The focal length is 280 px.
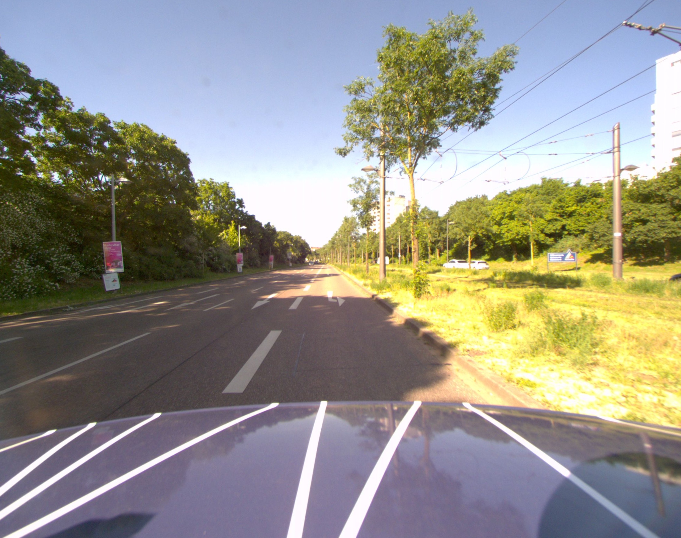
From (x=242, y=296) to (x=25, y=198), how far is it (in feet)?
43.8

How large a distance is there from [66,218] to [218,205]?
33.2 meters

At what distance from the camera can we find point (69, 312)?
33.5 ft

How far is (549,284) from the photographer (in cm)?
1452

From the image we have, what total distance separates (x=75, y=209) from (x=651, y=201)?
47466 mm

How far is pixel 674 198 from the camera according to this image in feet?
78.4

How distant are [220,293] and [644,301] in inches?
694

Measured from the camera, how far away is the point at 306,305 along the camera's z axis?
420 inches

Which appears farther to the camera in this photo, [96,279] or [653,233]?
[653,233]

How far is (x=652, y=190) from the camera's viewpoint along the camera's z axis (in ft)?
80.8

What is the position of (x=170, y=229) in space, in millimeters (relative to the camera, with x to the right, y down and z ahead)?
(-13668, -3173, 21294)

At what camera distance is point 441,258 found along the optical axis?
64.8m

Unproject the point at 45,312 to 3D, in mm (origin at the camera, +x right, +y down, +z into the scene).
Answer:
(-10869, 1602, 9557)

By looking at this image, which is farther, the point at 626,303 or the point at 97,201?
the point at 97,201

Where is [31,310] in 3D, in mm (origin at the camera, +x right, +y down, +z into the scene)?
(-11273, 1501, 9423)

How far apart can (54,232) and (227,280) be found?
13.9 meters

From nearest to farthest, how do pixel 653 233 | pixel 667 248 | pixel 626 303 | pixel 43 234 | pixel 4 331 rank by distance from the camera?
pixel 4 331 < pixel 626 303 < pixel 43 234 < pixel 653 233 < pixel 667 248

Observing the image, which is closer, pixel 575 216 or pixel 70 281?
pixel 70 281

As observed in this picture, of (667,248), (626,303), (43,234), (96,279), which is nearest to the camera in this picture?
(626,303)

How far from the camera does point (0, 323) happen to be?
8021 millimetres

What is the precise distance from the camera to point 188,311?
9872 mm

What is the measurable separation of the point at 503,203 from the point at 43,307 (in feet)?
159

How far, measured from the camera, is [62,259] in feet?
45.6
